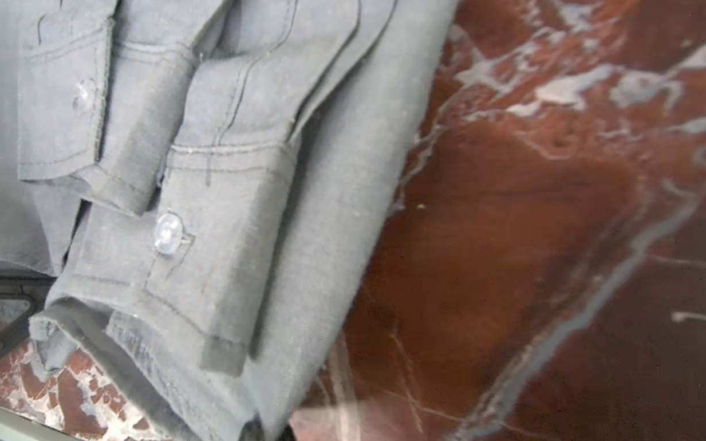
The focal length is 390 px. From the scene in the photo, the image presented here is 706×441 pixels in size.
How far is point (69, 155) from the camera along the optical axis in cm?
13.2

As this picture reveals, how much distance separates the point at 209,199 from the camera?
0.362 ft

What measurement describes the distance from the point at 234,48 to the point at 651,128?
122 millimetres

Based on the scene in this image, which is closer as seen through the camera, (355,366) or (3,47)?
(355,366)

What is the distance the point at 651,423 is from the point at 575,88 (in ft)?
0.278

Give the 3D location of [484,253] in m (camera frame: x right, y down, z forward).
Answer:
(0.037, 0.009, 0.129)

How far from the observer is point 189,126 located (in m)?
0.120

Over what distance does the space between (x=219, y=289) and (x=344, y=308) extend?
3.5cm

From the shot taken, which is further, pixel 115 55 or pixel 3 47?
pixel 3 47

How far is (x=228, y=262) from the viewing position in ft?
0.331

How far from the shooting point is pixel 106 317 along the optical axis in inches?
5.00

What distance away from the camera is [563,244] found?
0.125m

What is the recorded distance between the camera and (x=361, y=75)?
11.9cm

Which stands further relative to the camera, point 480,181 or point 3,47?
point 3,47

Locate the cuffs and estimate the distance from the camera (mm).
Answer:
(166, 229), 113 mm

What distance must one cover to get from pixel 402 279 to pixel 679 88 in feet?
0.270

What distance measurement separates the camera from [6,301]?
145 mm

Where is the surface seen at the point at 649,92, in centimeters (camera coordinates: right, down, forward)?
(7.3, -3.1, 12.0)
